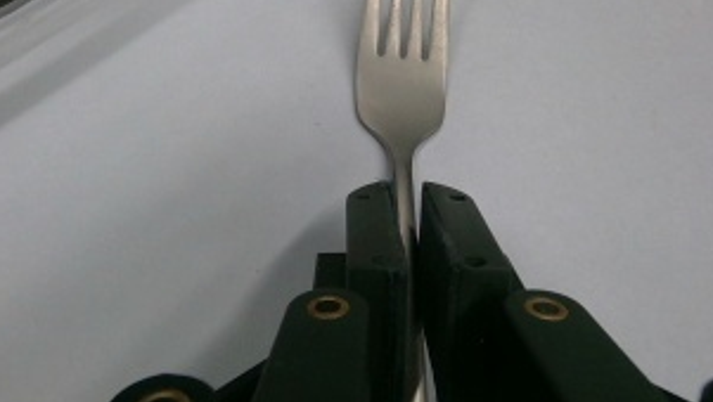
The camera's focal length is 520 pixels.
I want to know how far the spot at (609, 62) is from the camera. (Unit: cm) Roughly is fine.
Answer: 15 centimetres
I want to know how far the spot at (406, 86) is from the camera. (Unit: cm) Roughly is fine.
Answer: 13 centimetres
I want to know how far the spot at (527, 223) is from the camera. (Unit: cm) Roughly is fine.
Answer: 12 centimetres
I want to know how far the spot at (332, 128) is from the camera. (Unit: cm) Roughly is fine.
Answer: 13 centimetres
